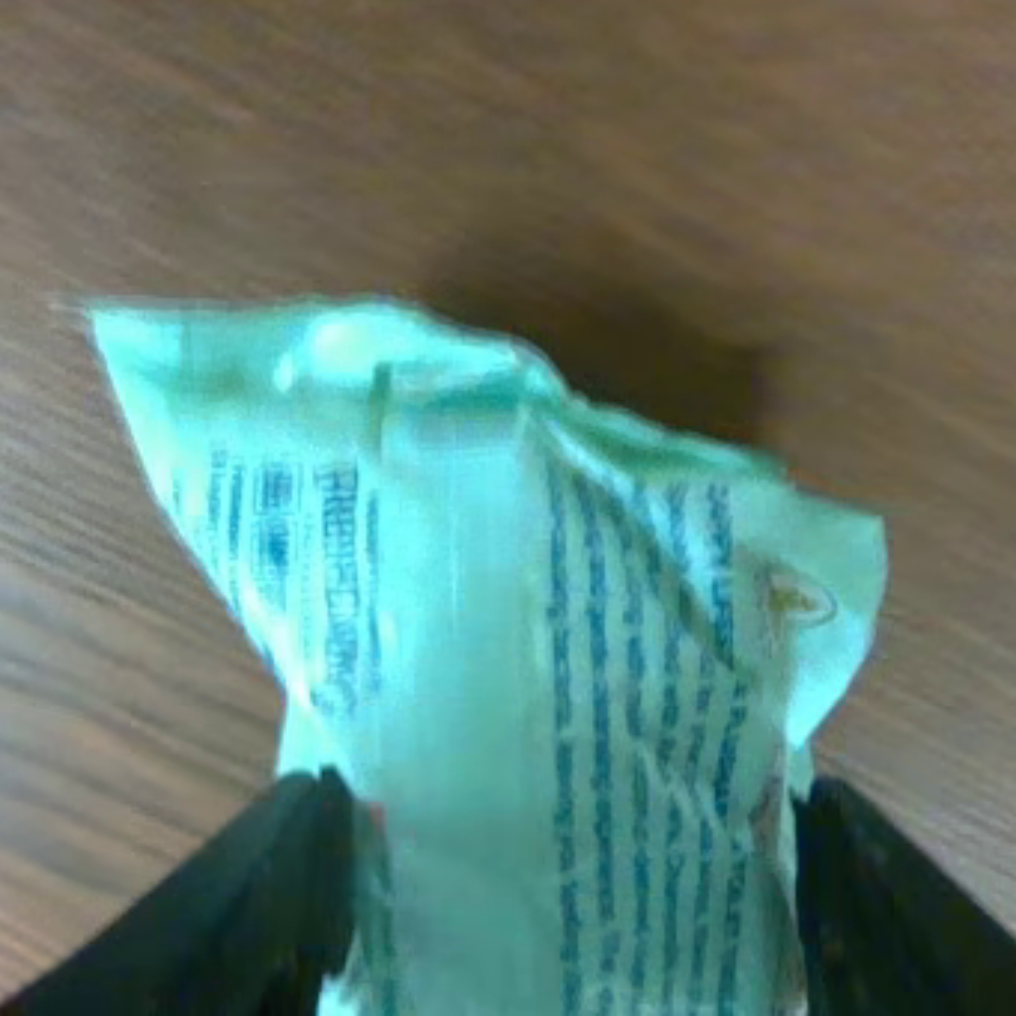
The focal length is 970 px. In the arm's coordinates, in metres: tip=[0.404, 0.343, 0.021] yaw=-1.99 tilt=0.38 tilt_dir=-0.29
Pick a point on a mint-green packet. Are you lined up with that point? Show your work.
Mint-green packet: pixel (505, 630)
Spot straight below the gripper: (549, 831)
Error right in the image ≈ -0.003 m
Error up in the image ≈ 0.022 m
Image right, in the arm's axes = (cos(yaw), sin(yaw)) = (cos(-1.99), sin(-1.99)) = (-0.407, -0.913)
Image up, in the arm's axes = (-sin(yaw), cos(yaw)) = (0.913, -0.407)
Move = error right · image right + error up · image up = -0.003 · (-0.407, -0.913) + 0.022 · (0.913, -0.407) = (0.021, -0.006) m
Goal = tip + move = (0.404, 0.343) + (0.021, -0.006) = (0.425, 0.337) m
Length of the move = √(0.021² + (-0.006)²) = 0.022 m
Lined up (within 0.02 m)? 0.022 ≥ 0.02, so no
